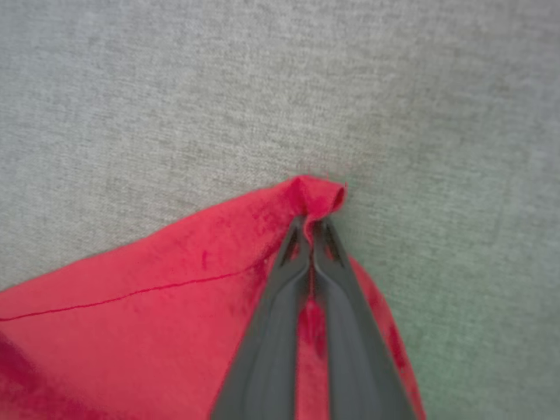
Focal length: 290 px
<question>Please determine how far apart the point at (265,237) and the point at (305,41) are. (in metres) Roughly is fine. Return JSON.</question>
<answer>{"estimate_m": 0.07}</answer>
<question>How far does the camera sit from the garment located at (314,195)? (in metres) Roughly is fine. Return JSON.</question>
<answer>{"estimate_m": 0.10}</answer>
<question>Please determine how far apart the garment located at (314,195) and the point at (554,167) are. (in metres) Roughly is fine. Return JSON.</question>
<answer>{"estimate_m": 0.08}</answer>
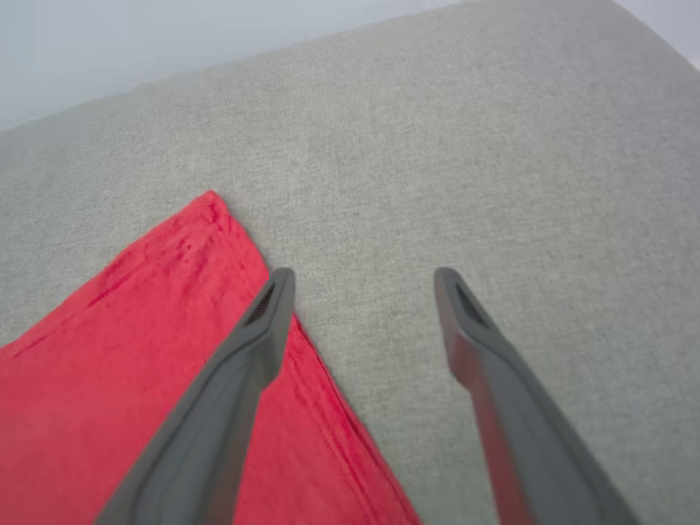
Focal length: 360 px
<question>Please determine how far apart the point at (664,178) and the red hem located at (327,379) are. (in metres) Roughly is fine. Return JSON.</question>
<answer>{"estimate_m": 0.23}</answer>
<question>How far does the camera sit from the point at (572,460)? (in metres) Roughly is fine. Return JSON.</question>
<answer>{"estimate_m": 0.06}</answer>
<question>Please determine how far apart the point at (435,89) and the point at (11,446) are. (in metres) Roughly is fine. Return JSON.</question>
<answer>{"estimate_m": 0.36}</answer>
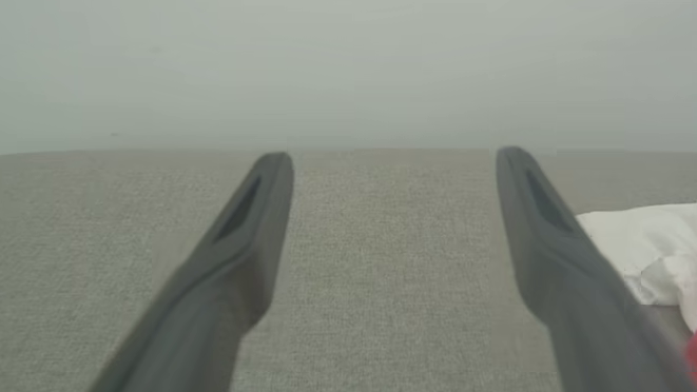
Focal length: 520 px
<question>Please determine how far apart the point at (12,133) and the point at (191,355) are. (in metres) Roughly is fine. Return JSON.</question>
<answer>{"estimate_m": 0.71}</answer>
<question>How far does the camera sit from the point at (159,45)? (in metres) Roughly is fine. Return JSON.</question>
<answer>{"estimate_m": 0.59}</answer>
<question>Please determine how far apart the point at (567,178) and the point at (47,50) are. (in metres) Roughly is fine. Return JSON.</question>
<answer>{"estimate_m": 0.56}</answer>
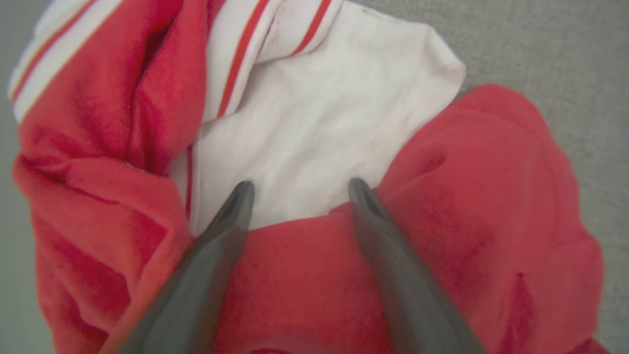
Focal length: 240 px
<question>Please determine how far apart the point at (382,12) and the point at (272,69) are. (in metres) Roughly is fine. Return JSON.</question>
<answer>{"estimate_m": 0.06}</answer>
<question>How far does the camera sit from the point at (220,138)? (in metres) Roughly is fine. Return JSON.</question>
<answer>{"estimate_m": 0.11}</answer>
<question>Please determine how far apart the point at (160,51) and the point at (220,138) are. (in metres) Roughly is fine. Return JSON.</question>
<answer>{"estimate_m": 0.04}</answer>
